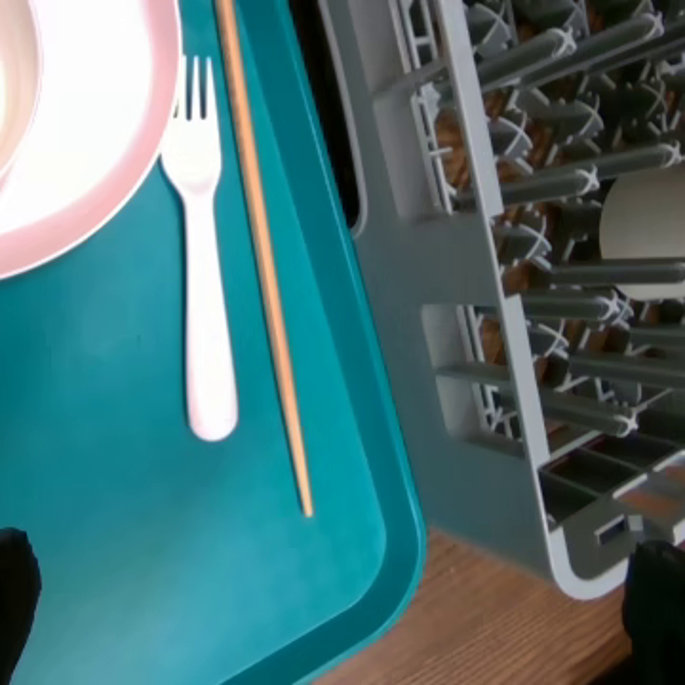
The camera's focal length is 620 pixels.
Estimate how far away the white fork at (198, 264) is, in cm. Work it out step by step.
Actual size ≈ 16.2 cm
Edges: (184, 58), (210, 439)
Size in pixels = √((210 - 184)² + (439 - 58)²) = 382 px
Distance = focal length · actual size / size in pixels = 620 · 16.2 / 382 = 26.3 cm
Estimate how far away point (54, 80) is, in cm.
23.5
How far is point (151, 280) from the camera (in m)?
0.260
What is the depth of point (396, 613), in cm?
31.8
